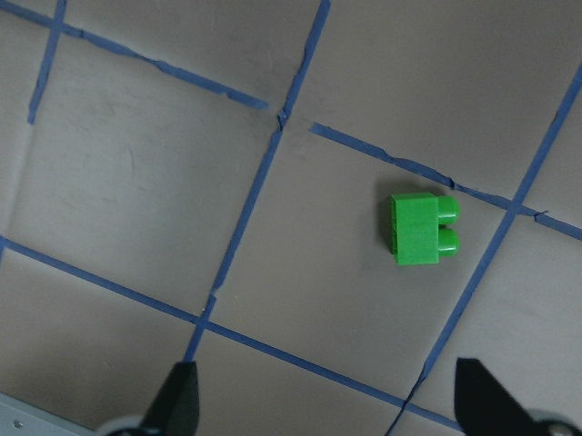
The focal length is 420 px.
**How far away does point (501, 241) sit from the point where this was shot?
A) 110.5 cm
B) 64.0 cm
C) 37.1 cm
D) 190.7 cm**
C)

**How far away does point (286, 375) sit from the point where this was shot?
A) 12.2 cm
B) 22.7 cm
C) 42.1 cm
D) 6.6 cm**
C)

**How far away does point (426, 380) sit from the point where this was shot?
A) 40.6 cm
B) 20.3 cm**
A)

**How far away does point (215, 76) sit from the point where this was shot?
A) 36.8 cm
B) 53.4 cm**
A)

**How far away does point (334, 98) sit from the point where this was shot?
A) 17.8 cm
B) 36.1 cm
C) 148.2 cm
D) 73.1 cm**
B)

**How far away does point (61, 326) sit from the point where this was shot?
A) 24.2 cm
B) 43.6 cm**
B)

